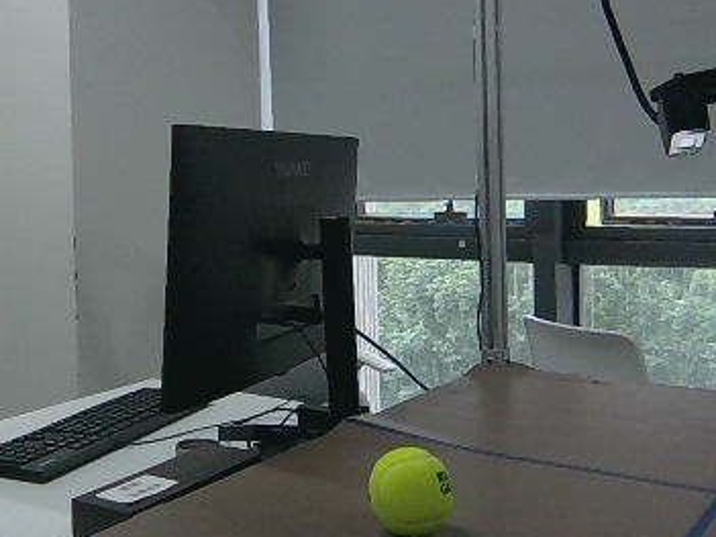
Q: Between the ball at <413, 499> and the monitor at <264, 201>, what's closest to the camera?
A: ball
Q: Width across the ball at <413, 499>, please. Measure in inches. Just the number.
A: 2.5
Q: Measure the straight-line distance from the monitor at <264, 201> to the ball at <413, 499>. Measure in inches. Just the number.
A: 20.8
